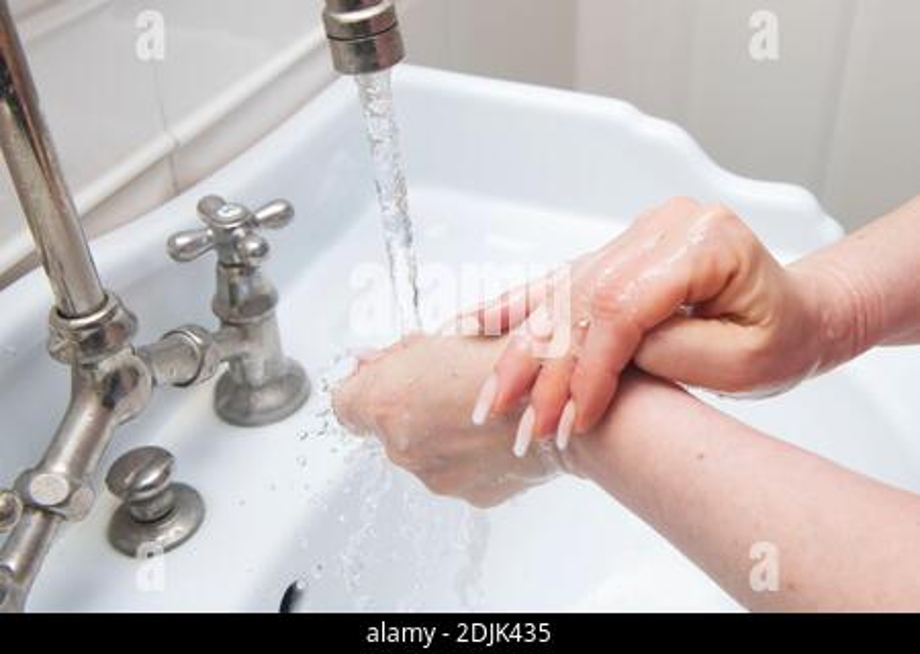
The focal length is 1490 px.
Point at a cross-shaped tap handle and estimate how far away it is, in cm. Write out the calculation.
Pixel: (230, 231)
Opposite edges: (166, 246), (293, 217)
Span in the image = sqrt((293 - 166)^2 + (246 - 217)^2) = 130 px
True span: about 6.5 cm
Depth = focal length * true span / span in the image = 1490 * 6.5 / 130 = 74.5 cm
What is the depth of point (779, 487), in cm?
56.7
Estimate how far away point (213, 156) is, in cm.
85.0
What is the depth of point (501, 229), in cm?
92.7
